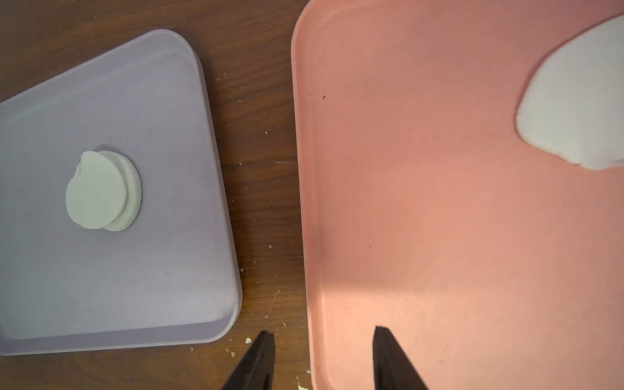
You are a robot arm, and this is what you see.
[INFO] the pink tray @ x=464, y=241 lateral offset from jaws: right by 3.8 inches
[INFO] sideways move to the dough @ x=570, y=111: right by 5.7 inches
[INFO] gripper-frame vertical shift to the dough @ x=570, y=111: up by 3.0 inches
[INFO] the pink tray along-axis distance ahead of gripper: 1.9 inches
